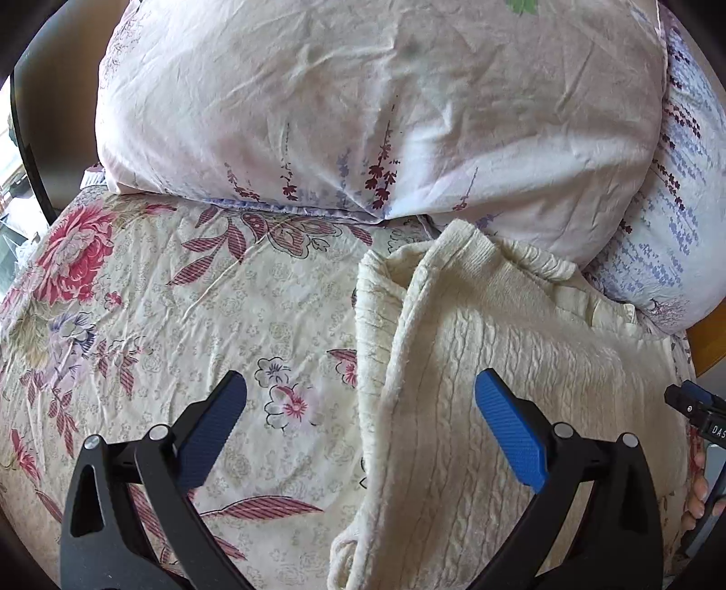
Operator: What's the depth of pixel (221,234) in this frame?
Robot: 184mm
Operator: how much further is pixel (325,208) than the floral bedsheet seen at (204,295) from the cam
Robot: 48mm
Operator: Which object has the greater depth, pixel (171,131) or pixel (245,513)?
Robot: pixel (171,131)
